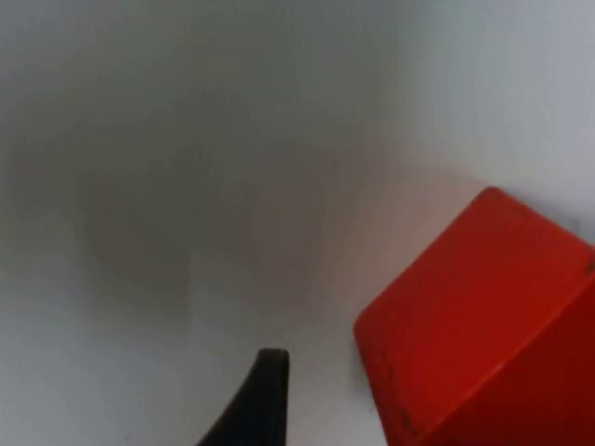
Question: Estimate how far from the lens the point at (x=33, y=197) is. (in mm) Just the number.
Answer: 131

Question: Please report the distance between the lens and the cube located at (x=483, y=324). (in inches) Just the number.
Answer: 4.0

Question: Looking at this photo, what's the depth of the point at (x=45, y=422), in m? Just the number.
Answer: 0.151

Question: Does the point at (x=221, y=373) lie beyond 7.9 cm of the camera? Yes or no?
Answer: Yes.

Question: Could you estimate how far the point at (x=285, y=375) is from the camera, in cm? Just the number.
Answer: 10.4

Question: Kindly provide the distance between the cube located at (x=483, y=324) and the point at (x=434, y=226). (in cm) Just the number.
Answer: 4.0

